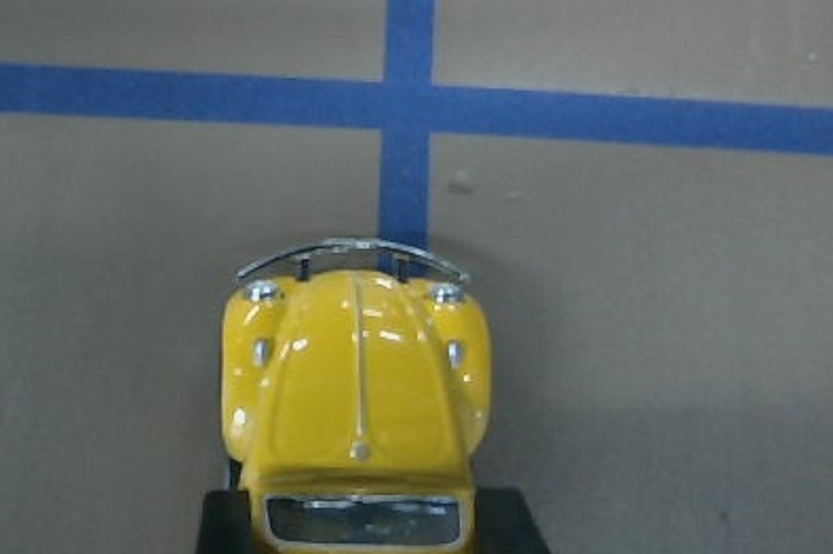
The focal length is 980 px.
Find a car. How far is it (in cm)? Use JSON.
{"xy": [355, 363], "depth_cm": 15.1}
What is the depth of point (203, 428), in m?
0.189
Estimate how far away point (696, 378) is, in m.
0.192
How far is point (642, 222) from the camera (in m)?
0.197
